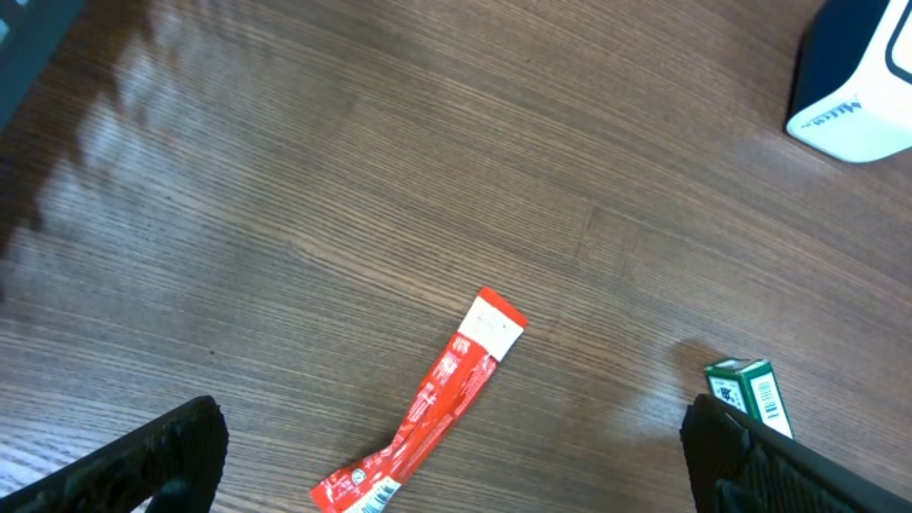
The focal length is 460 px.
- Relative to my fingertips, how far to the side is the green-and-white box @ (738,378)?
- Right: 17.8 centimetres.
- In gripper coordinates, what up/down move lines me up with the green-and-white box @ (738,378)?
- Down: 12.3 centimetres.
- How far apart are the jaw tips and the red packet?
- About 17.7 centimetres.
